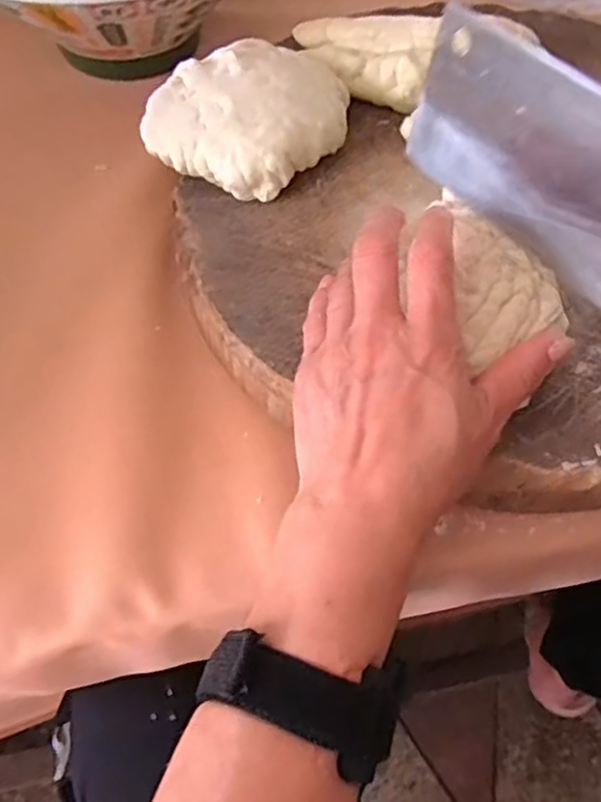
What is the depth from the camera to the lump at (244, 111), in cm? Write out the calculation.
Opposite edges: (139, 125), (348, 126)
Actual size parallel to the image plane ≈ 11.6 cm
Size in the image = √((348 - 139)² + (126 - 125)²) = 209 px
Focal length ≈ 670 px
Distance from the camera = focal length × actual size / size in the image = 670 × 11.6 / 209 = 37.2 cm
